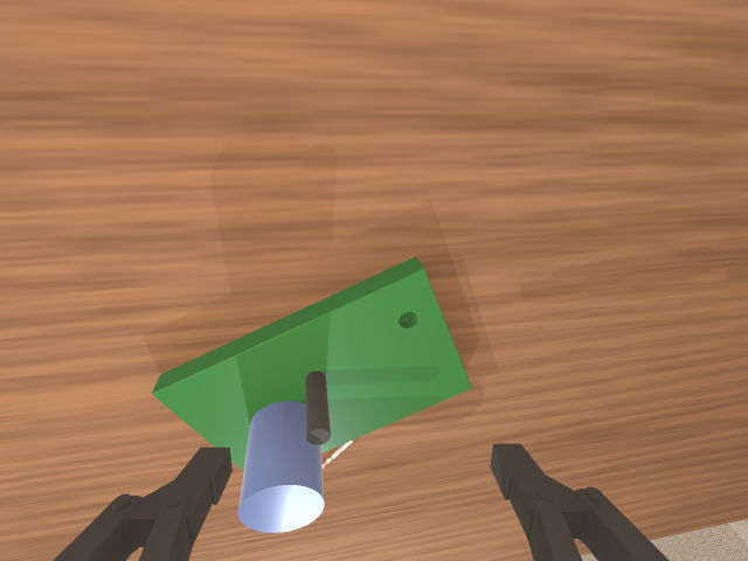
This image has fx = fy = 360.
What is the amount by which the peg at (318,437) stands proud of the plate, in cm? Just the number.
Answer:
4.4
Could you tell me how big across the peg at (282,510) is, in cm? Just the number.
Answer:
4.7
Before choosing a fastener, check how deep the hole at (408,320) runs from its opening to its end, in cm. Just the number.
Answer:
0.6
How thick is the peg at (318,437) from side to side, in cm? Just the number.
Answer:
1.3
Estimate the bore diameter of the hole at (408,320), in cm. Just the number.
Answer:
1.2
